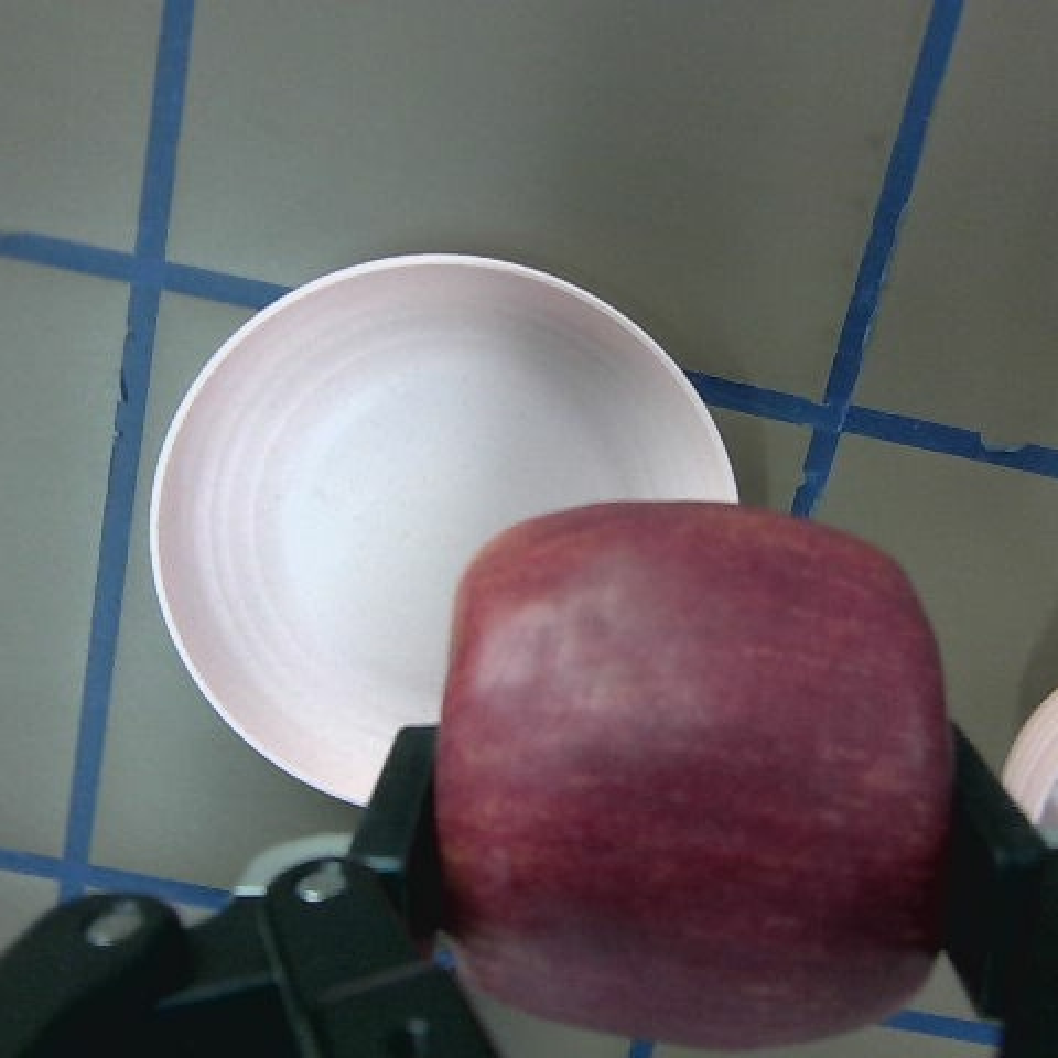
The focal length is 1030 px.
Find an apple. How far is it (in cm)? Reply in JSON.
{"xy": [697, 761], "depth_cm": 11.8}
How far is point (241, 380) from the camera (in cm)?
33.8
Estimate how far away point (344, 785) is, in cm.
36.9
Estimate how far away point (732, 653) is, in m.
0.122
